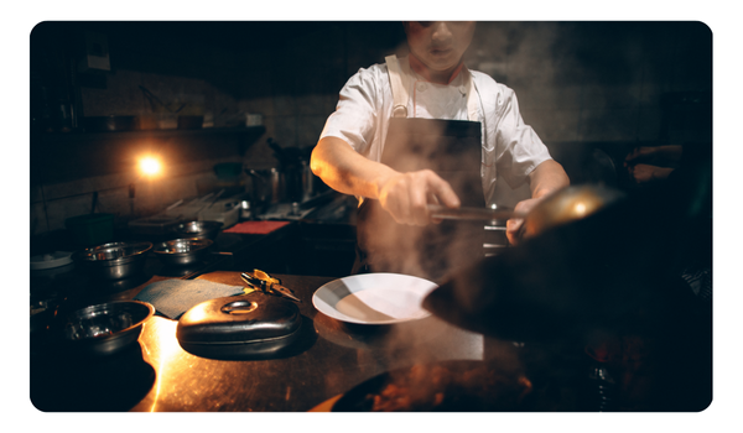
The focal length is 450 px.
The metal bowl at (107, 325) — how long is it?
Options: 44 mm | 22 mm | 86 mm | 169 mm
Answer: 169 mm
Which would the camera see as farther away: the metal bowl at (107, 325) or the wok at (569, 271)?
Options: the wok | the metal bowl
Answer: the metal bowl
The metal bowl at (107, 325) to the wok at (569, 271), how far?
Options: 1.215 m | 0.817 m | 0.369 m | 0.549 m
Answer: 0.817 m
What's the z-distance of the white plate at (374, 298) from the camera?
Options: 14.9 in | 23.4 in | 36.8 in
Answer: 36.8 in
